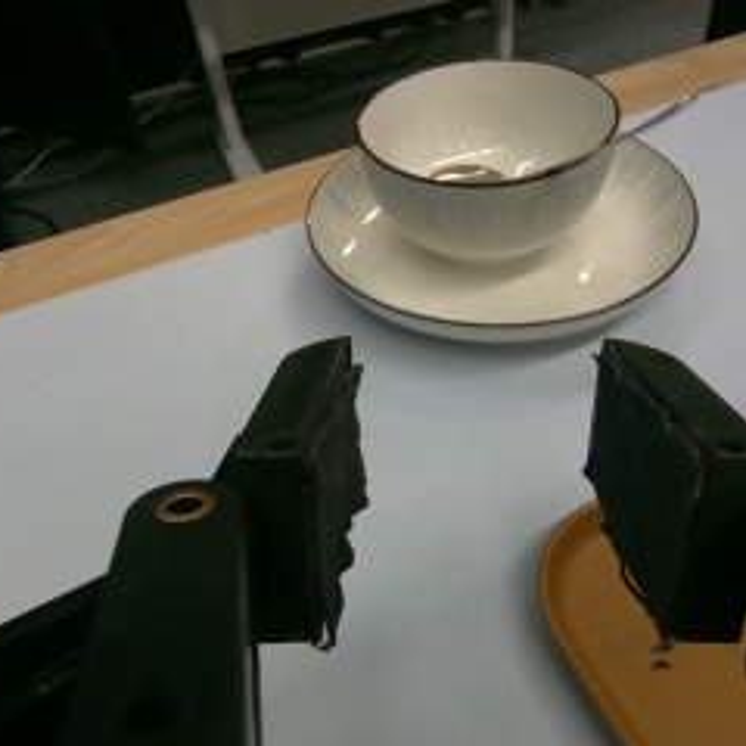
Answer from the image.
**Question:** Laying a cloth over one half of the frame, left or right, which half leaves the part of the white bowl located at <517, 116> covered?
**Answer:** right

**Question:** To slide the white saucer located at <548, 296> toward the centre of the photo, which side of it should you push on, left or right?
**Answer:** right

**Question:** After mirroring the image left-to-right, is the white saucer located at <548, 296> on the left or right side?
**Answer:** left

